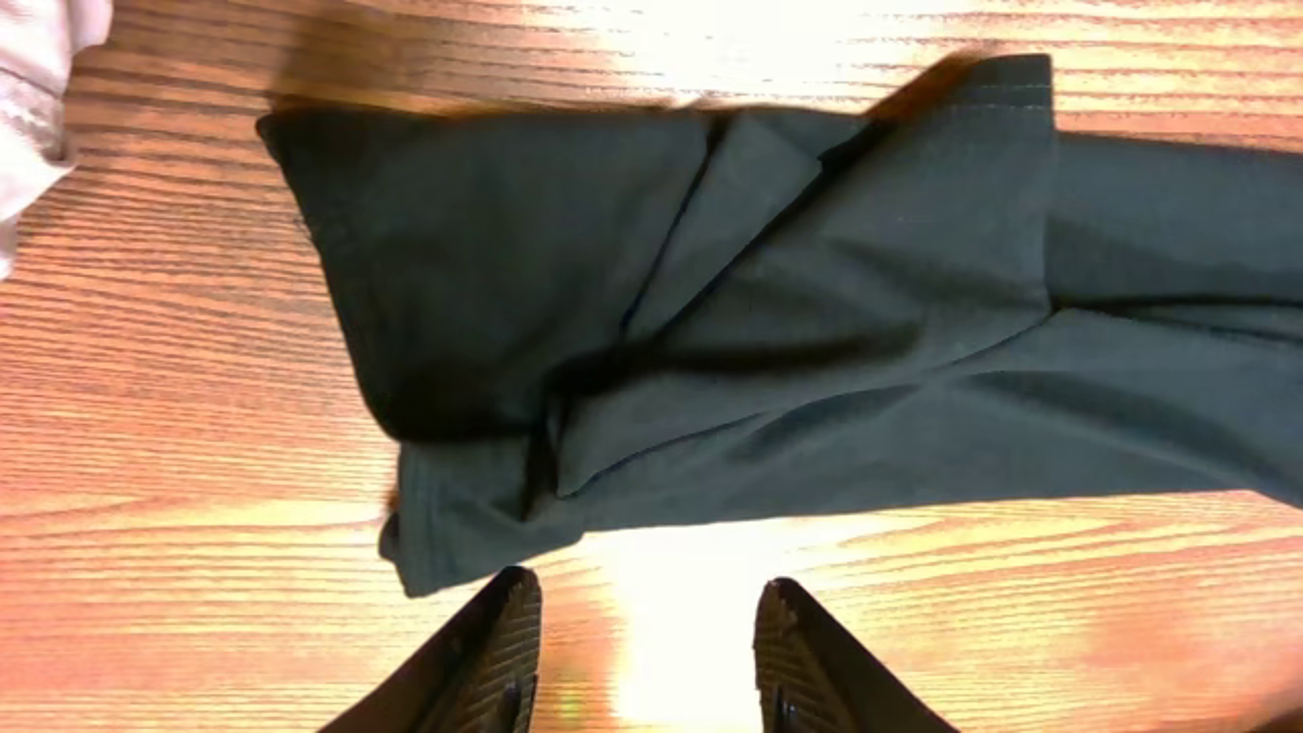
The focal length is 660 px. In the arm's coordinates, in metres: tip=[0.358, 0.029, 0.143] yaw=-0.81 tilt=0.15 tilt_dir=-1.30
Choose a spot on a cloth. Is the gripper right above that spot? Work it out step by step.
Cloth: pixel (33, 72)
Going straight down, the gripper lands at: (595, 248)
Error right in the picture ~ -0.109 m
Error up in the picture ~ 0.061 m
Picture right, in the arm's axes = (cos(yaw), sin(yaw)) = (cos(-0.81), sin(-0.81)) = (0.689, -0.724)
Picture up, in the arm's axes = (-sin(yaw), cos(yaw)) = (0.724, 0.689)
Move = error right * picture right + error up * picture up = -0.109 * (0.689, -0.724) + 0.061 * (0.724, 0.689) = (-0.031, 0.121) m
Goal = tip + move = (0.358, 0.029) + (-0.031, 0.121) = (0.327, 0.150) m
Distance to move = sqrt((-0.031)**2 + 0.121**2) = 0.125 m
Lined up (within 0.02 m)? 0.125 >= 0.02, so no
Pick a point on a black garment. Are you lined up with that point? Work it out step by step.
Black garment: pixel (754, 314)
Going straight down, the gripper lands at: (595, 248)
Error right in the picture ~ 0.057 m
Error up in the picture ~ -0.026 m
Picture right, in the arm's axes = (cos(yaw), sin(yaw)) = (cos(-0.81), sin(-0.81)) = (0.689, -0.724)
Picture up, in the arm's axes = (-sin(yaw), cos(yaw)) = (0.724, 0.689)
Move = error right * picture right + error up * picture up = 0.057 * (0.689, -0.724) + (-0.026) * (0.724, 0.689) = (0.020, -0.059) m
Goal = tip + move = (0.358, 0.029) + (0.020, -0.059) = (0.378, -0.030) m
Distance to move = sqrt(0.020**2 + (-0.059)**2) = 0.062 m
Lined up (within 0.02 m)? 0.062 >= 0.02, so no
